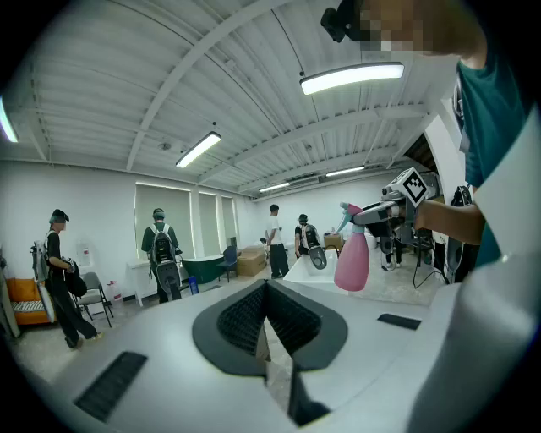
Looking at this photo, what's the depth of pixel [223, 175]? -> approx. 375.3 cm
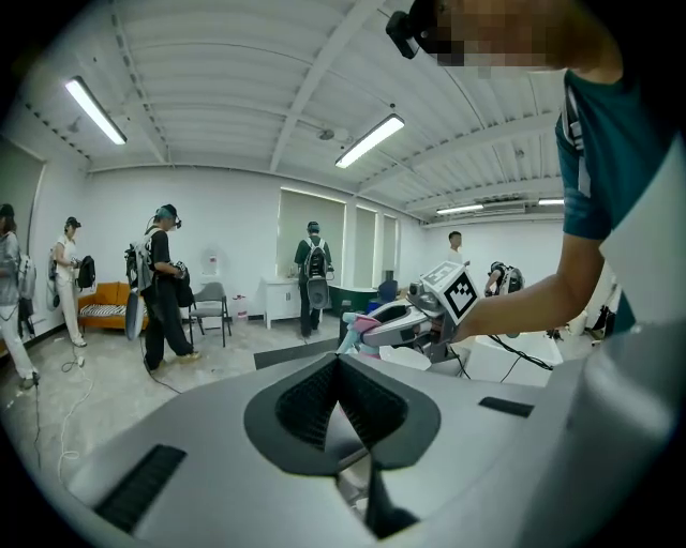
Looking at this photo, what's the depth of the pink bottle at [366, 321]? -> approx. 24.2 cm
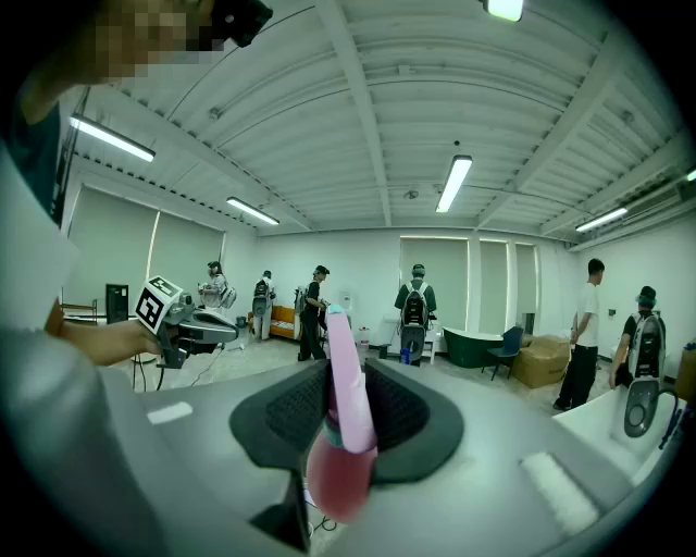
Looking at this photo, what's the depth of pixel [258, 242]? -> approx. 480.4 cm
